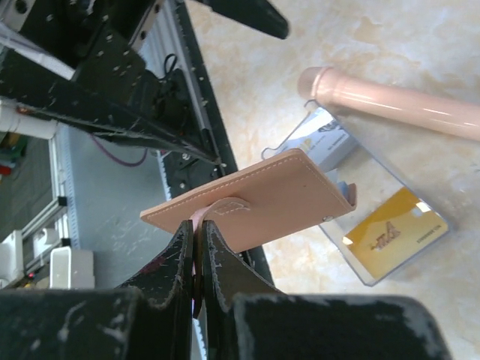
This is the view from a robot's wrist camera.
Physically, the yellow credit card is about 84mm in length.
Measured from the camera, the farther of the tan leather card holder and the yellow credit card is the yellow credit card.
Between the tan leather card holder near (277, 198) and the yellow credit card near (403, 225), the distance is 213mm.
